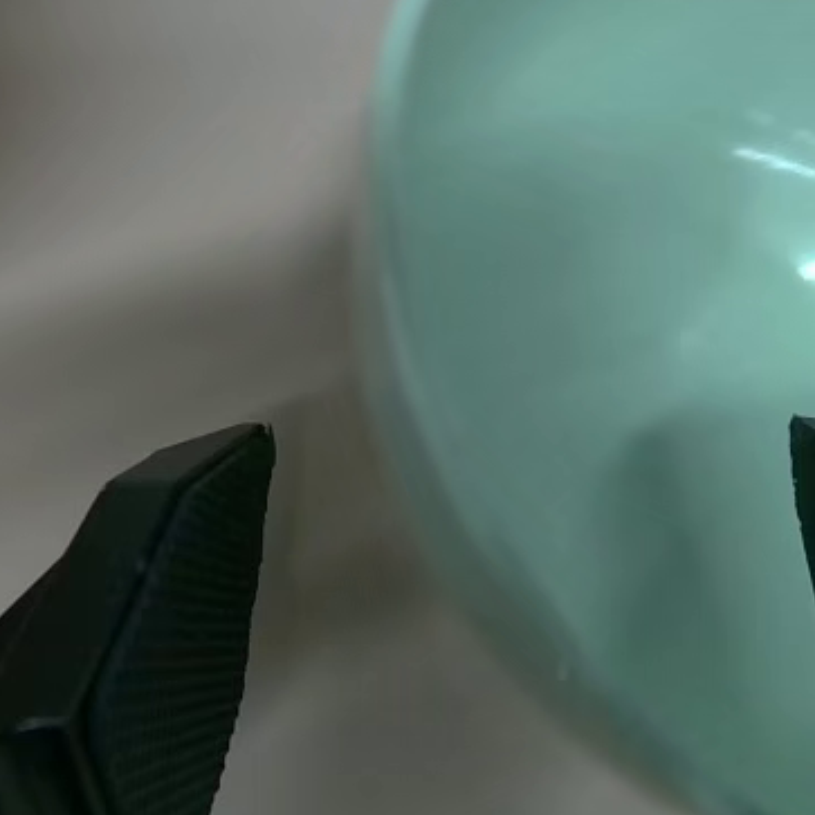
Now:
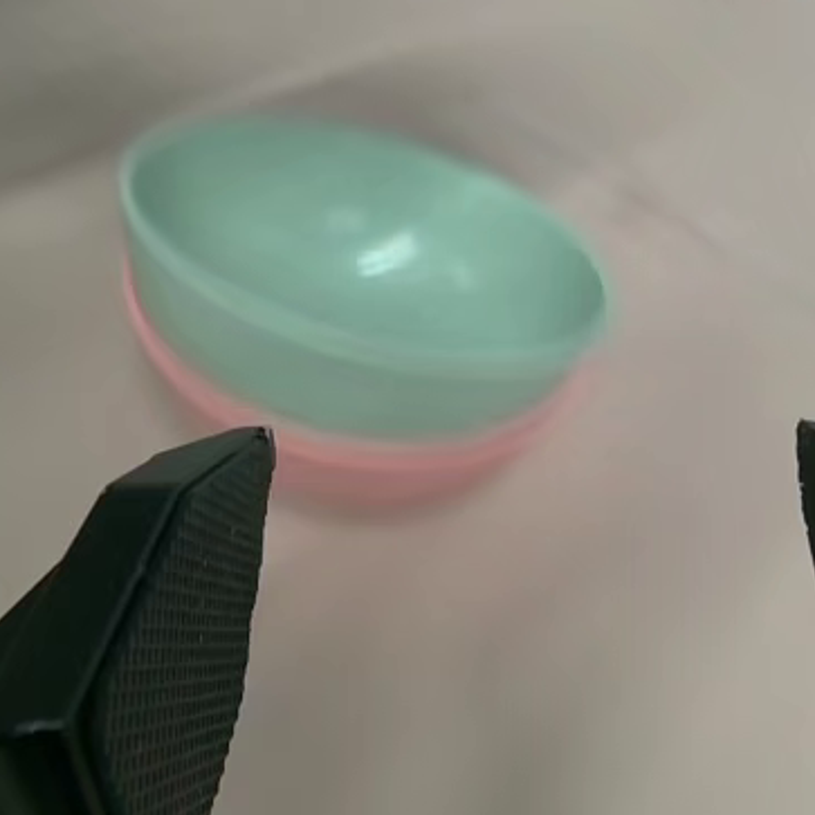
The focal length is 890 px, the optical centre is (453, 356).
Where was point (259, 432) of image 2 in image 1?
on the gripper
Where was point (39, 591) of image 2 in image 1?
on the gripper
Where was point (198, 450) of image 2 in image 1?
on the gripper
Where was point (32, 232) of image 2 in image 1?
out of view
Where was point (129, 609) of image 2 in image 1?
on the gripper
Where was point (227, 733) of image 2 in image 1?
on the gripper
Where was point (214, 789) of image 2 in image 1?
on the gripper
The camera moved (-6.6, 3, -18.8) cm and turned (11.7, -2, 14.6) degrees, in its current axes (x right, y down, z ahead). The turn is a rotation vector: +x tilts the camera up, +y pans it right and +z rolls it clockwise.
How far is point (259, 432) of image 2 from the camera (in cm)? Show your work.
Same point in image 1: it moves with the camera, so can't triangulate
Depth: about 9.8 cm
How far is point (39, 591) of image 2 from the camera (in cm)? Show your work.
Same point in image 1: it moves with the camera, so can't triangulate
Depth: about 6.8 cm
